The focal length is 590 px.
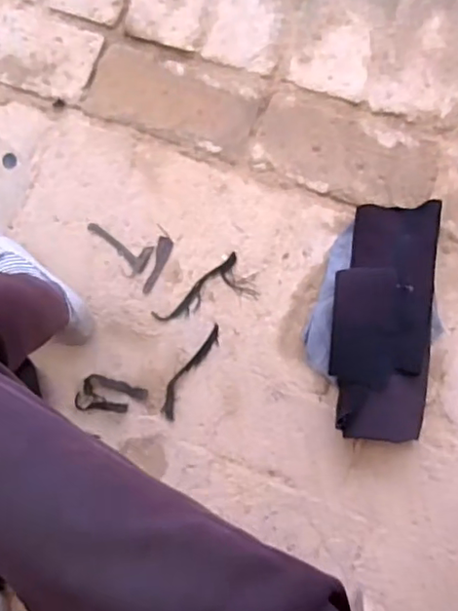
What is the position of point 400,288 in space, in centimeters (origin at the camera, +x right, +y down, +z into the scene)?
(20.4, -1.9, 71.5)

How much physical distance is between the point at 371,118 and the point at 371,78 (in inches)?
2.05

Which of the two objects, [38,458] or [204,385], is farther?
[204,385]

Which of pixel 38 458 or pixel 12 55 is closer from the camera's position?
pixel 38 458

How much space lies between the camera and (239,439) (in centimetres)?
76.9

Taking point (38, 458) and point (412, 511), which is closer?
point (38, 458)

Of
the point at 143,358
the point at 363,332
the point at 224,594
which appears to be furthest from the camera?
the point at 143,358

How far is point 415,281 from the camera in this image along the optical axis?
720mm

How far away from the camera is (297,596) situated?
0.359 metres

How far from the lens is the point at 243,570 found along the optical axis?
0.347 m

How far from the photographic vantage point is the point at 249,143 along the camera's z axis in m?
0.806

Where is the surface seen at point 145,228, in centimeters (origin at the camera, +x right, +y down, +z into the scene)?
(-11.3, -10.4, 81.0)

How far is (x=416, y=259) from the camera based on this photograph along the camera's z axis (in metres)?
0.719

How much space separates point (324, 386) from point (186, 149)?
36.6 centimetres

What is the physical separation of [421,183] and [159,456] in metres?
0.491

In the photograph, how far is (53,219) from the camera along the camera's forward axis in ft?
2.694

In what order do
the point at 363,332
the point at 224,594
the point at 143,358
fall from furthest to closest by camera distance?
the point at 143,358 > the point at 363,332 > the point at 224,594

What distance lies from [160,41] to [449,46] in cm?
38.0

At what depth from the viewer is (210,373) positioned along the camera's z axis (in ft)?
2.562

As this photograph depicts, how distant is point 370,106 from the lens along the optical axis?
794mm

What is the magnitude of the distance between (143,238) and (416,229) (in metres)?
0.350

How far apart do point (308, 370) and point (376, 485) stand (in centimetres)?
16.6

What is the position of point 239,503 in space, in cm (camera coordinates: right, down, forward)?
(1.3, 25.9, 76.4)
